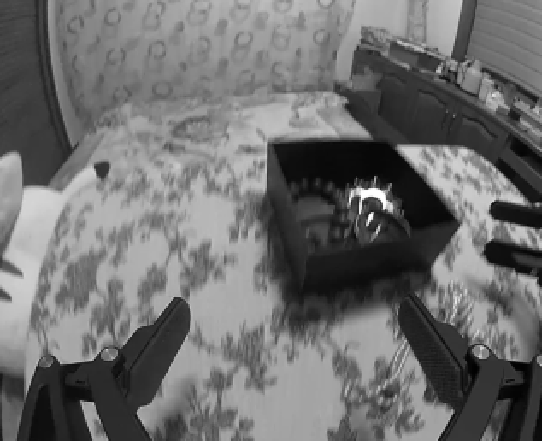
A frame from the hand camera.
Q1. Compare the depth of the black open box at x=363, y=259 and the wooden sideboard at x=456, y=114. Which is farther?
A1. The wooden sideboard is the farther one.

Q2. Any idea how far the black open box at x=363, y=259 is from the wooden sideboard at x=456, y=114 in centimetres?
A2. ~152.6 cm

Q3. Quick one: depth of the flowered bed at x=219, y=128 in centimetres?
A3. About 101.1 cm from the camera.

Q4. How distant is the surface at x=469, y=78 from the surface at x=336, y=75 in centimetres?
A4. Approximately 116.5 cm.

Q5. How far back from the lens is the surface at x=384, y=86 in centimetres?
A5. I'd say 164.8 cm.

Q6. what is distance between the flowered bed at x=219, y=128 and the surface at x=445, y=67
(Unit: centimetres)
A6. I'd say 164.0 cm.

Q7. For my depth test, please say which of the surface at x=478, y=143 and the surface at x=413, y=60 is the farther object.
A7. The surface at x=413, y=60 is further.

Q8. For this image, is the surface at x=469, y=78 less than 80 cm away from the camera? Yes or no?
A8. no

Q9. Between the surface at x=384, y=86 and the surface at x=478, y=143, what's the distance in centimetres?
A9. Around 89.5 cm, point to point.

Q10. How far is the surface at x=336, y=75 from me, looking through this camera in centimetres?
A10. Looks like 198.1 cm.

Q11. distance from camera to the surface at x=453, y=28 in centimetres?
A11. Looks like 117.8 cm.

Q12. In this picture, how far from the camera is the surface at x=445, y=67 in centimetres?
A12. It's roughly 131.4 cm from the lens.

